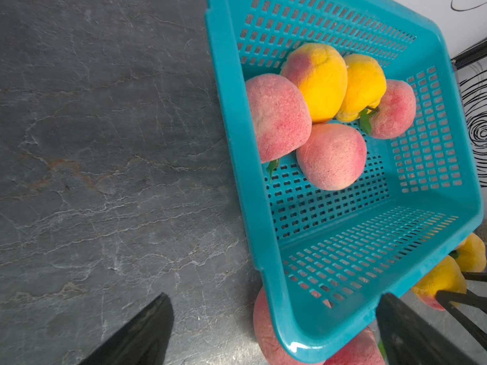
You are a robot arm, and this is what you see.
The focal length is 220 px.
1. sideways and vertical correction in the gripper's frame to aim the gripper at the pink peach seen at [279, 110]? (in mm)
4 mm right, 57 mm up
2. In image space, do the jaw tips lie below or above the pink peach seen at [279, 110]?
Below
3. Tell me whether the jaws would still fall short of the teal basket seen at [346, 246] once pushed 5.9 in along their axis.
No
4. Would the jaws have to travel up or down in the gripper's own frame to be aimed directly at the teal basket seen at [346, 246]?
Down
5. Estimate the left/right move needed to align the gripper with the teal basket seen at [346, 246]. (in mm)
79 mm right
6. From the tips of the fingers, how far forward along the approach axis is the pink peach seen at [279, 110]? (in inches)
4.4 in
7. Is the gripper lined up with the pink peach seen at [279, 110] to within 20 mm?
No
